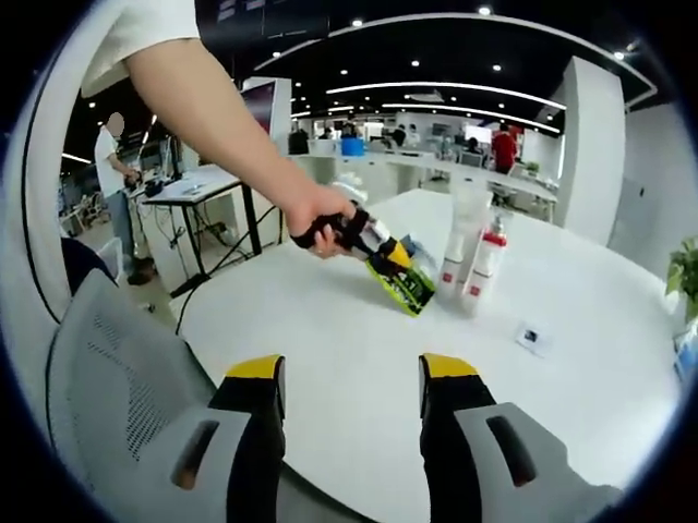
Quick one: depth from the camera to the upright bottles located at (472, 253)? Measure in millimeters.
306 millimeters
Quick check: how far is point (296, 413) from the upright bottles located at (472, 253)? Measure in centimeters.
31.1 centimeters
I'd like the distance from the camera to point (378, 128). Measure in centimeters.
499.4 centimeters
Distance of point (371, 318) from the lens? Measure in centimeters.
33.4 centimeters
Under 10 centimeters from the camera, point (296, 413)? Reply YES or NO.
NO
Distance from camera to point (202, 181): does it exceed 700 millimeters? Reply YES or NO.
NO
